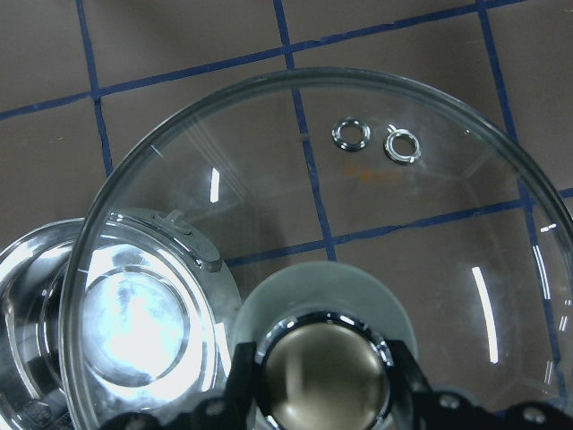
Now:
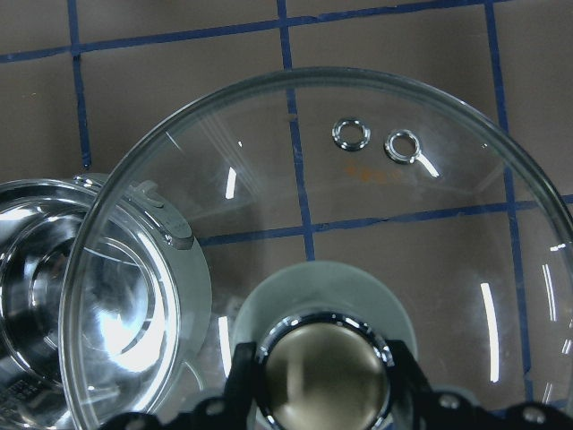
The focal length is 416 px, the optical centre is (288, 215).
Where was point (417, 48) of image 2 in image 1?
[417, 60]
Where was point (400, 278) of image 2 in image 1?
[423, 281]
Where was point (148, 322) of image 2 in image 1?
[184, 345]
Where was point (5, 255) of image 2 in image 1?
[47, 291]
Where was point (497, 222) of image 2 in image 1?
[513, 219]
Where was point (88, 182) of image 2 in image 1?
[121, 217]
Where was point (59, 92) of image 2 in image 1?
[84, 135]
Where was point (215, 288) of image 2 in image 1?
hidden
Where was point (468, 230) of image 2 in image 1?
[485, 229]
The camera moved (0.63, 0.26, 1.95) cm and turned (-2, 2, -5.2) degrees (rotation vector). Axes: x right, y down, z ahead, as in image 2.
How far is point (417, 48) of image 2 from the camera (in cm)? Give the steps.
Same point in image 1: (417, 60)
Lens distortion: small
Corrected for the turn = (417, 60) rotated by (2, -2, 5.2) degrees = (417, 57)
Shift in y = 57 - 48 = 9 px, too small to triangulate
Estimated depth ≈ 47.6 cm
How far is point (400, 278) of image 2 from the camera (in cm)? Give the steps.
Same point in image 1: (423, 281)
Lens distortion: small
Corrected for the turn = (423, 281) rotated by (2, -2, 5.2) degrees = (401, 277)
Shift in x = 401 - 400 = 1 px, too small to triangulate
Estimated depth ≈ 47.5 cm
